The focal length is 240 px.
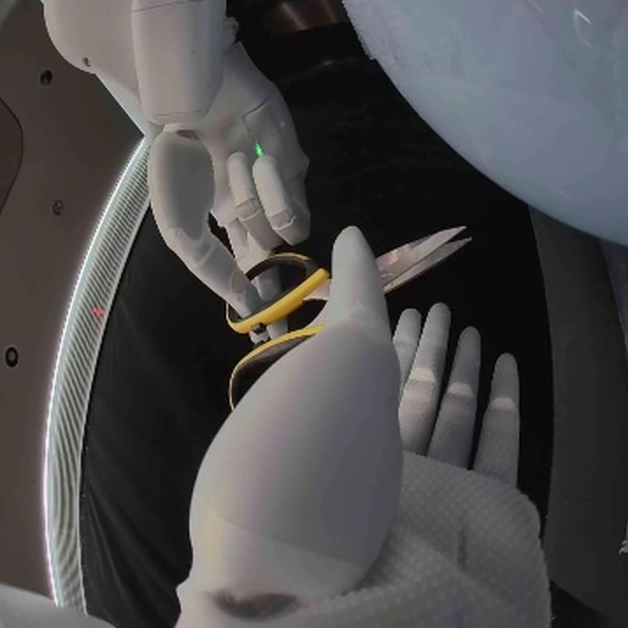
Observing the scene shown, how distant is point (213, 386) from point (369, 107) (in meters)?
0.964

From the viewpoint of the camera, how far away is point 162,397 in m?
0.732

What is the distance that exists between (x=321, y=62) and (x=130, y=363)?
54.84 inches

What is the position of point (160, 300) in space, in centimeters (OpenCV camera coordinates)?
(-64.4, -4.9, 88.7)

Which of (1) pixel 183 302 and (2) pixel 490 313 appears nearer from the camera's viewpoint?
(2) pixel 490 313

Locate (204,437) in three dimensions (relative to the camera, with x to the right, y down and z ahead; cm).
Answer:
(-32.7, 28.7, 62.6)

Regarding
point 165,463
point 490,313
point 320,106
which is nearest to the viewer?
point 490,313

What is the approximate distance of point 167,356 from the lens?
0.776m

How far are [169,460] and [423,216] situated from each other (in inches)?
38.56

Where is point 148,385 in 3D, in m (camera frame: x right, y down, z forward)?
(-0.641, 0.210, 0.779)

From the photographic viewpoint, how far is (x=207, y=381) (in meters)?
0.675

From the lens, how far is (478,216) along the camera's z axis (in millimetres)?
528

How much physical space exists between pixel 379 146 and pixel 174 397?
959 mm

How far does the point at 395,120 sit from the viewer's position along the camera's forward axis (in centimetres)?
71.8

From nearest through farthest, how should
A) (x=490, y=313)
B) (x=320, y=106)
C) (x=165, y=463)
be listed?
(x=490, y=313), (x=165, y=463), (x=320, y=106)

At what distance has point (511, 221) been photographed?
48.8 centimetres

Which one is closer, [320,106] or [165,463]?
[165,463]

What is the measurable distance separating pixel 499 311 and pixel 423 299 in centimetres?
18.7

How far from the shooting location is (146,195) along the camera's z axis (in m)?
1.201

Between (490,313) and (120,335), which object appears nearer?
(490,313)

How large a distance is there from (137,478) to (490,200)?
138.7 centimetres

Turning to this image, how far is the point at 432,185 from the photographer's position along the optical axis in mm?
599

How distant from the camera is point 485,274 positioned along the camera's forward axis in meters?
0.484
